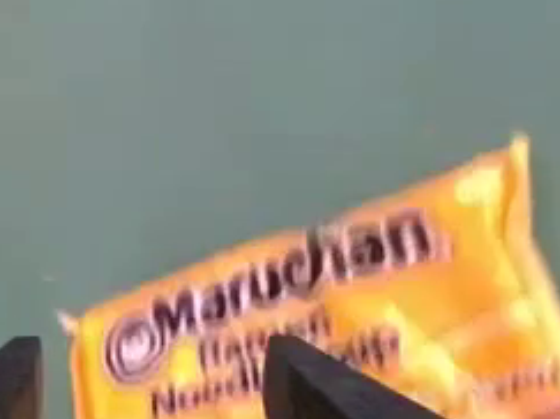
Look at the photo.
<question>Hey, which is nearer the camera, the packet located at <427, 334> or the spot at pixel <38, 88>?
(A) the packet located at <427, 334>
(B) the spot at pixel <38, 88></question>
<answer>(A) the packet located at <427, 334></answer>
